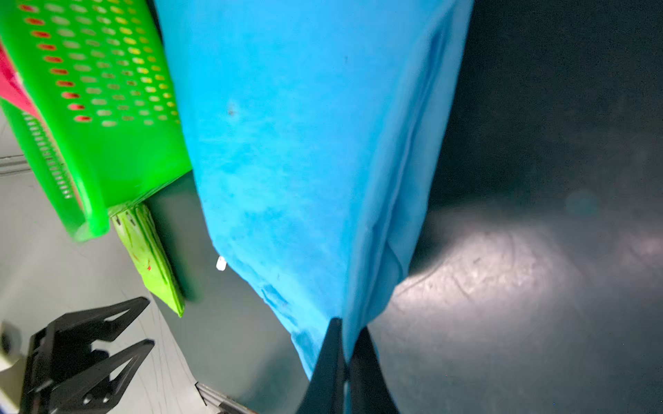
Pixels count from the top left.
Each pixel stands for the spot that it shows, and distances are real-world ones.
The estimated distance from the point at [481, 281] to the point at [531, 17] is 105 mm.
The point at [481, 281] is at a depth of 117 mm.
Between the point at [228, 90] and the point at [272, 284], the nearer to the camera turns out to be the point at [228, 90].
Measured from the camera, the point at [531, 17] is 82 mm away.
